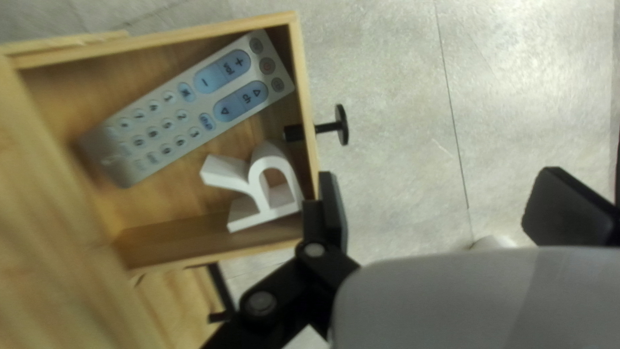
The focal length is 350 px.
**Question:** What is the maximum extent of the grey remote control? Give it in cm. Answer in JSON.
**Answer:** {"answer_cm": 15.1}

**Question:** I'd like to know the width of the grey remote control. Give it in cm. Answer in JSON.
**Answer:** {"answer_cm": 4.7}

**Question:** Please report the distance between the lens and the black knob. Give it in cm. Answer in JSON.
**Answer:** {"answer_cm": 24.9}

